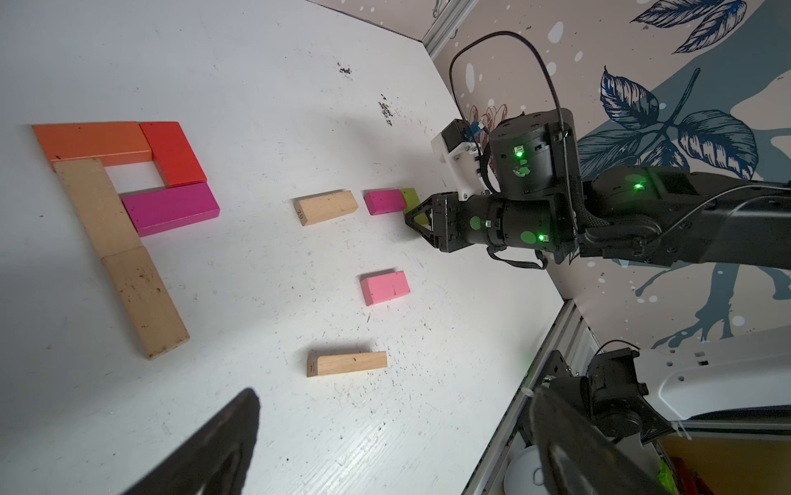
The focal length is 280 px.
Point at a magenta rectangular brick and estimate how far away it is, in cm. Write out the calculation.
Location: (163, 210)
Opposite edges: (166, 189), (176, 227)
Size in pixels = √((176 - 166)² + (227 - 189)²) = 39 px
Physical size ≈ 3.1 cm
Depth = focal length · physical size / size in pixels = 280 · 3.1 / 39 = 22.3 cm
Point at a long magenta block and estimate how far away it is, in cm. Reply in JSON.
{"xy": [383, 201], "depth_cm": 38.8}
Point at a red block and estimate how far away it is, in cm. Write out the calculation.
Location: (179, 169)
Opposite edges: (158, 122), (186, 184)
Size in pixels = √((186 - 158)² + (184 - 122)²) = 68 px
Physical size ≈ 6.1 cm
Depth = focal length · physical size / size in pixels = 280 · 6.1 / 68 = 25.1 cm
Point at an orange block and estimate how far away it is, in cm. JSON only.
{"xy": [111, 141], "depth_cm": 22.3}
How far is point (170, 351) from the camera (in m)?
0.209
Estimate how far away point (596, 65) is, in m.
0.534
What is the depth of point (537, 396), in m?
0.094
